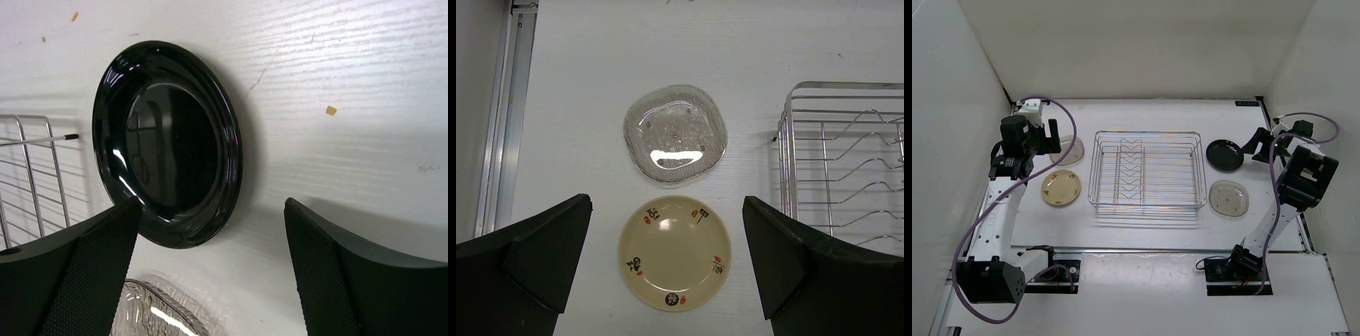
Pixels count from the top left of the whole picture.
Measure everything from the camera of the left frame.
Input: Check whether the black plate at [168, 144] sits less than 7 in away from the jaw tips.
Output: Yep.
